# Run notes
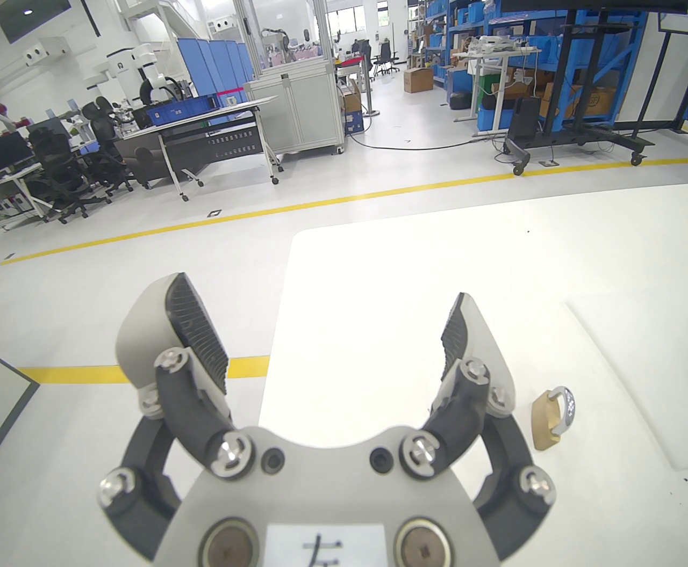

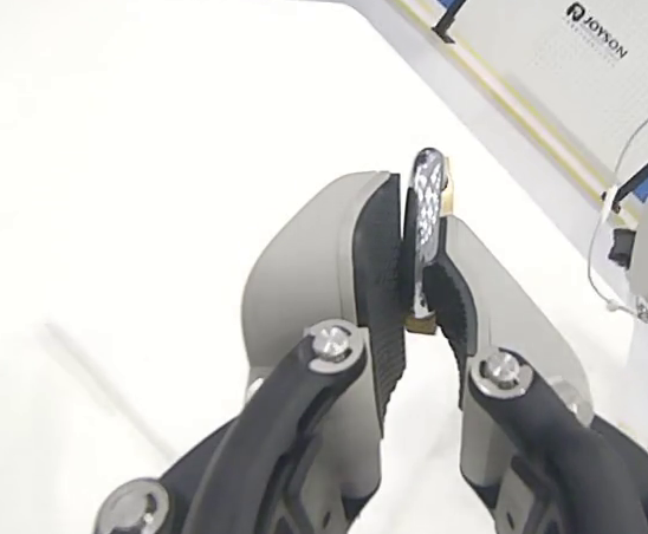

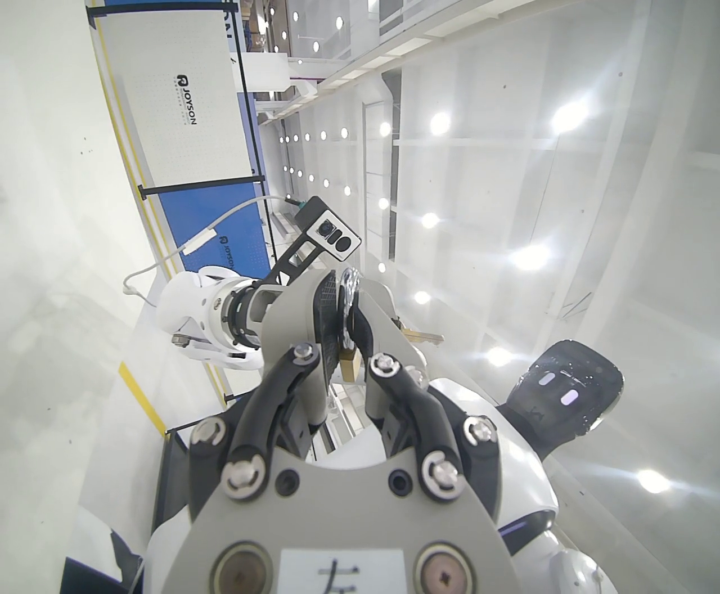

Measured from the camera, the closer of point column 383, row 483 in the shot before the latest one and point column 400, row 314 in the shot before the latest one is point column 400, row 314 in the shot before the latest one.
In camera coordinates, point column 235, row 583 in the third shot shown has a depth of 0.04 meters.
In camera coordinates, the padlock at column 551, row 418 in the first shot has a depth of 0.21 meters.
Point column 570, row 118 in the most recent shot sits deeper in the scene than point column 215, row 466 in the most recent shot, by 2.90 meters.
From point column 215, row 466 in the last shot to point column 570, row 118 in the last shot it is 4.47 meters.
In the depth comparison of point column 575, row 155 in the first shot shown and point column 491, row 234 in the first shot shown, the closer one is point column 491, row 234 in the first shot shown.
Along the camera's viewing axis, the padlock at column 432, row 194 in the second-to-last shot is 0.12 meters out.
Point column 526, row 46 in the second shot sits 2.87 meters from the camera.
